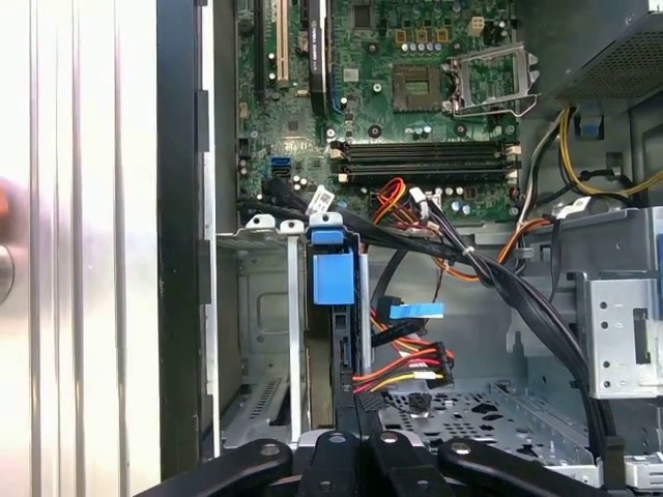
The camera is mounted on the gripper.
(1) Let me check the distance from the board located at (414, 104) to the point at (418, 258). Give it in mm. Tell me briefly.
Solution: ~135 millimetres
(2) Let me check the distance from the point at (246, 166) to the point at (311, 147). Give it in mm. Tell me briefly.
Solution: ~59 millimetres
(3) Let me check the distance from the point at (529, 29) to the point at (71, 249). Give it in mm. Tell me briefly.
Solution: ~447 millimetres
